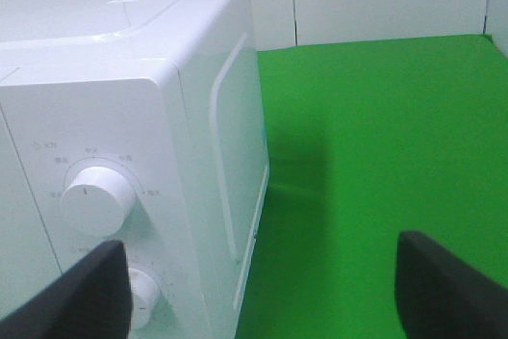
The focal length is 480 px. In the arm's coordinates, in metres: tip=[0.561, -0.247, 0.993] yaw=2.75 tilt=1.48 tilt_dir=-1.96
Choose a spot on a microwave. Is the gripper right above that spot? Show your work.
Microwave: pixel (90, 121)
Spot straight below the gripper: below the picture
Gap right in the picture ≈ -0.084 m
Gap up in the picture ≈ 0.143 m
Picture right, in the arm's axes = (cos(yaw), sin(yaw)) = (cos(2.75), sin(2.75)) = (-0.924, 0.382)
Picture up, in the arm's axes = (-sin(yaw), cos(yaw)) = (-0.382, -0.924)
Move = gap right * picture right + gap up * picture up = -0.084 * (-0.924, 0.382) + 0.143 * (-0.382, -0.924) = (0.023, -0.164) m
New position = tip + move = (0.561, -0.247) + (0.023, -0.164) = (0.584, -0.411) m
Length of the move = sqrt(0.023^2 + (-0.164)^2) = 0.166 m
Lined up (within 0.02 m)? 0.166 >= 0.02, so no
